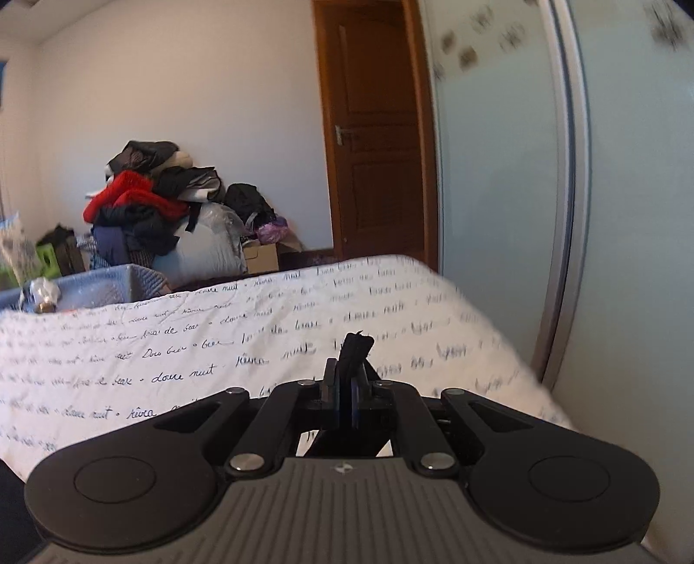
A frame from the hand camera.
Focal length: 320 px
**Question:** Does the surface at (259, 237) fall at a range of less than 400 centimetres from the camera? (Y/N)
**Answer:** Y

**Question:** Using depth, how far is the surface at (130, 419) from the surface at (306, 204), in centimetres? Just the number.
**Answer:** 223.5

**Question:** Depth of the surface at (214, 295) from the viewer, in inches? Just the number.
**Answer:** 22.7

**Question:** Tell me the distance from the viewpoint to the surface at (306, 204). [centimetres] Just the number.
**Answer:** 236.9

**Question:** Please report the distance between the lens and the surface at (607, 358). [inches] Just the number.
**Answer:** 19.5

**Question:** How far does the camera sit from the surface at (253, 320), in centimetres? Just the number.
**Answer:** 47.2

